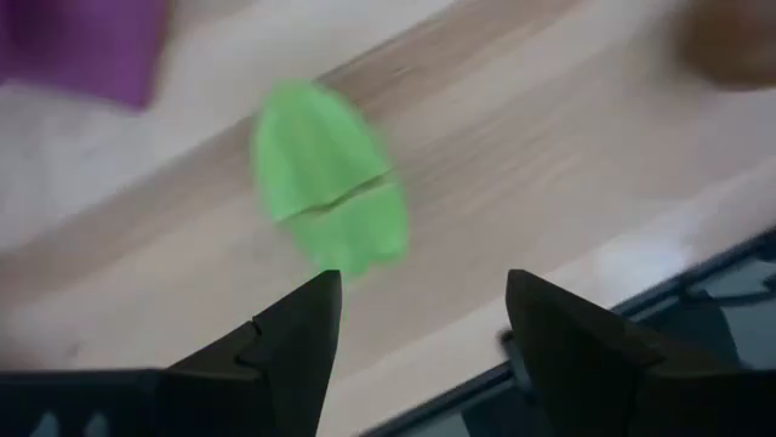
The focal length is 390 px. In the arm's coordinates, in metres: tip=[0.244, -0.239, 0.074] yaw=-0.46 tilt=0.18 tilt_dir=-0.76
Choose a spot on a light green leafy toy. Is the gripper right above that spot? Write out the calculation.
Light green leafy toy: at (332, 196)
Spot straight below the gripper: (403, 238)
Error right in the image ≈ -0.025 m
Error up in the image ≈ 0.016 m
Image right, in the arm's axes = (cos(yaw), sin(yaw)) = (cos(-0.46), sin(-0.46)) = (0.896, -0.444)
Image up, in the arm's axes = (-sin(yaw), cos(yaw)) = (0.444, 0.896)
Move = error right × image right + error up × image up = -0.025 × (0.896, -0.444) + 0.016 × (0.444, 0.896) = (-0.015, 0.025) m
New position = tip + move = (0.244, -0.239) + (-0.015, 0.025) = (0.229, -0.214) m
Distance to move = √((-0.015)² + 0.025²) = 0.029 m
Lined up (within 0.02 m)? 0.029 ≥ 0.02, so no
